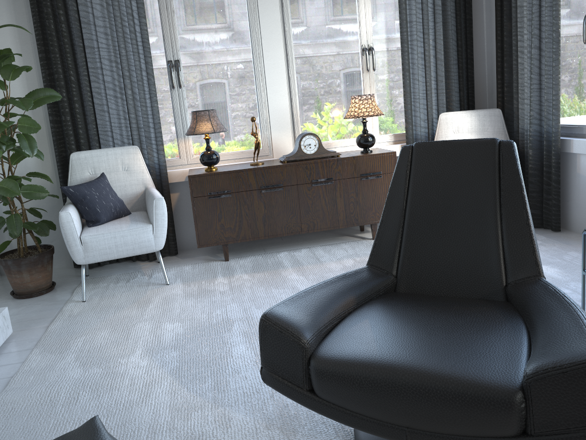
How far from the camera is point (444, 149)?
170cm

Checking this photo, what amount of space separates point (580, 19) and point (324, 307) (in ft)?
8.98

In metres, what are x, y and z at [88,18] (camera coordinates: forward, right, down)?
(3.32, -1.34, -1.18)

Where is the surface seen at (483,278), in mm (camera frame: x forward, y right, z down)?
(1576, 591, 245)

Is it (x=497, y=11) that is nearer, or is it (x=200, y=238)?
(x=200, y=238)

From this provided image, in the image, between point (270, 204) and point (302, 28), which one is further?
point (302, 28)

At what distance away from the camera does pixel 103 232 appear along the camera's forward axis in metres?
2.89

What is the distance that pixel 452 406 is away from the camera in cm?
112

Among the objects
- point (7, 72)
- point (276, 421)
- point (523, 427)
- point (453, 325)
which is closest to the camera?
point (523, 427)

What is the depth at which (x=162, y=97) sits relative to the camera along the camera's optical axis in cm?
361

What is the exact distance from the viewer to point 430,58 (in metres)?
3.74

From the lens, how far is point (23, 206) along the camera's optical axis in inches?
122

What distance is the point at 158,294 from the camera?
9.46ft

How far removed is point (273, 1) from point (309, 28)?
322 millimetres

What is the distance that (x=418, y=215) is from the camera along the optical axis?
1692mm

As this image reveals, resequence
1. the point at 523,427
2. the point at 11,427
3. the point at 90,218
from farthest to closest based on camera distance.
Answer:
the point at 90,218 → the point at 11,427 → the point at 523,427

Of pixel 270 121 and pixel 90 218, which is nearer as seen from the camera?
pixel 90 218

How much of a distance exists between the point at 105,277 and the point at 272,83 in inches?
69.7

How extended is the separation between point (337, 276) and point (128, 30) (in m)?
2.55

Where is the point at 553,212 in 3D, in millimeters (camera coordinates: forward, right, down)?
(3316, 1704, 86)

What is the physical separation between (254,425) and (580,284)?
1761 mm

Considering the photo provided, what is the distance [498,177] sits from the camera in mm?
1601

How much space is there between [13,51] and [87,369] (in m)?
2.35
